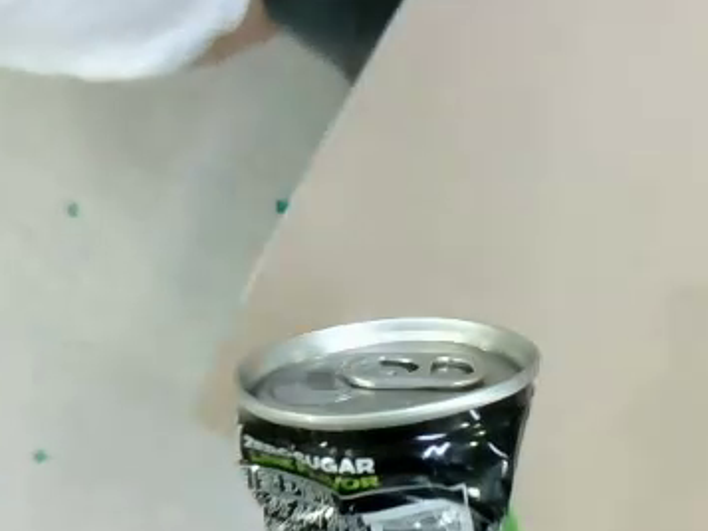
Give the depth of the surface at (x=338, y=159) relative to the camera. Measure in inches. 10
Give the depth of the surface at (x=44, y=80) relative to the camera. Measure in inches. 43
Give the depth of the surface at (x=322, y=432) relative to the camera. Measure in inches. 4
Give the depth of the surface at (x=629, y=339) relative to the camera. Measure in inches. 10
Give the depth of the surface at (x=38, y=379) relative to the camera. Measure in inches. 44
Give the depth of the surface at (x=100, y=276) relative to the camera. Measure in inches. 44
